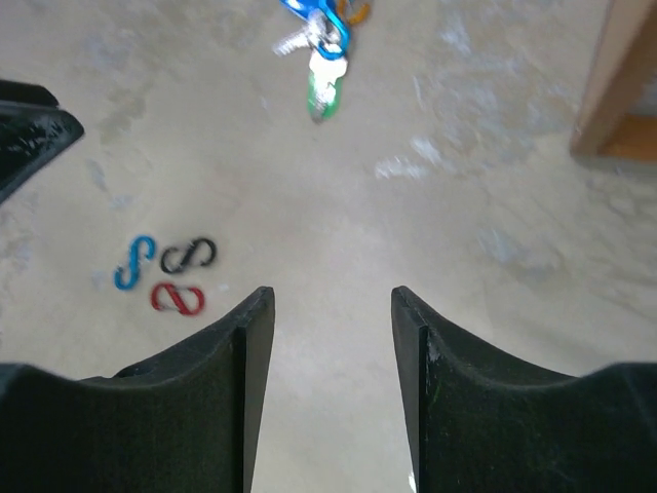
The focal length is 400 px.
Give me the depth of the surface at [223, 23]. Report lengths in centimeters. 31.9
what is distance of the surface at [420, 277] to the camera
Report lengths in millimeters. 246
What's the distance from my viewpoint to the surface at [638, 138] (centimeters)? 18.7
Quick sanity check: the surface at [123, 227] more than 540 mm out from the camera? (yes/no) No
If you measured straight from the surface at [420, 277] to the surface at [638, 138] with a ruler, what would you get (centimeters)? 12.8
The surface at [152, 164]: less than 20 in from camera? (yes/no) Yes
